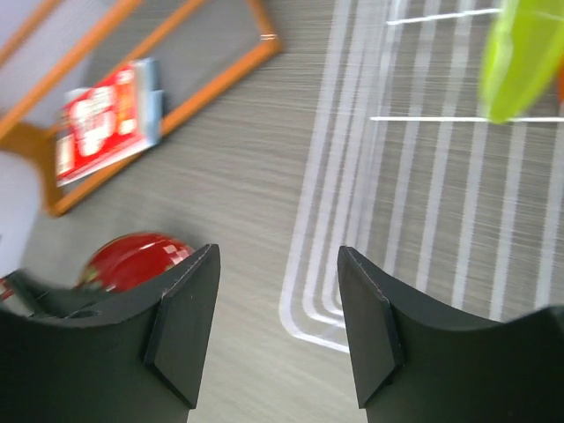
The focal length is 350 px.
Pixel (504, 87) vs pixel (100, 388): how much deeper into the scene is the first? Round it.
8 inches farther.
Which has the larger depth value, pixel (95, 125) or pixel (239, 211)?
Pixel (95, 125) is more distant.
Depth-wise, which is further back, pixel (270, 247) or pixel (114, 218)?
Looks like pixel (114, 218).
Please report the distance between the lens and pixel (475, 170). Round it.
13 inches from the camera.
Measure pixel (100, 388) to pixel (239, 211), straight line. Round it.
About 15 inches apart.
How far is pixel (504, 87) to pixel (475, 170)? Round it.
My estimate is 3 inches.
